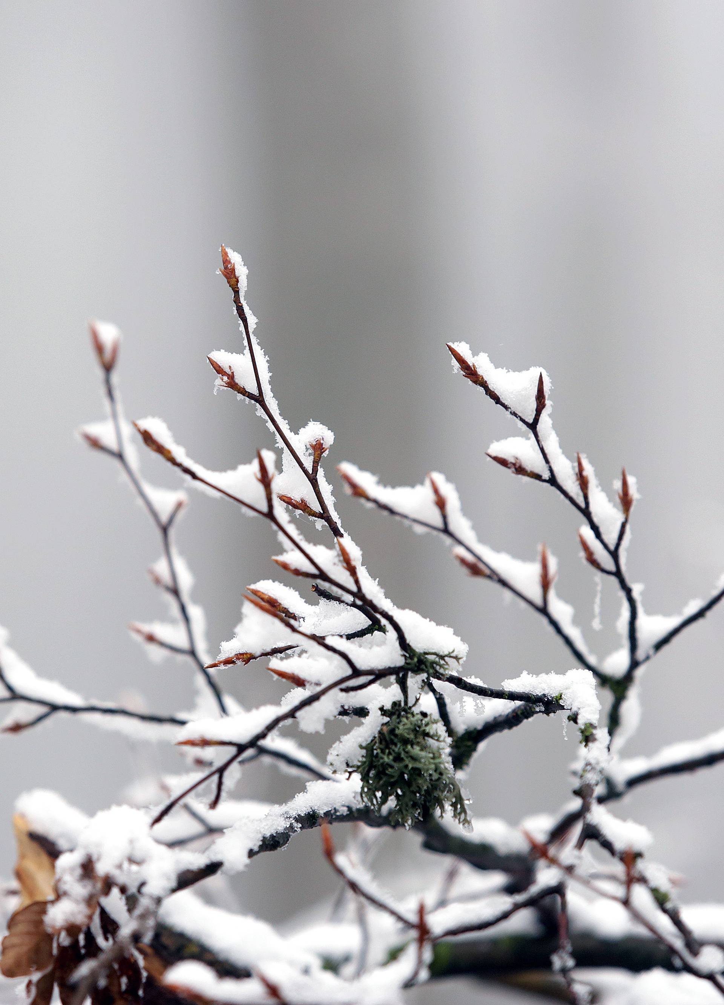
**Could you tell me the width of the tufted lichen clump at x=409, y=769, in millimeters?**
It's about 37 millimetres across.

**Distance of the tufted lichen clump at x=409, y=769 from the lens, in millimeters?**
253 millimetres, roughly.

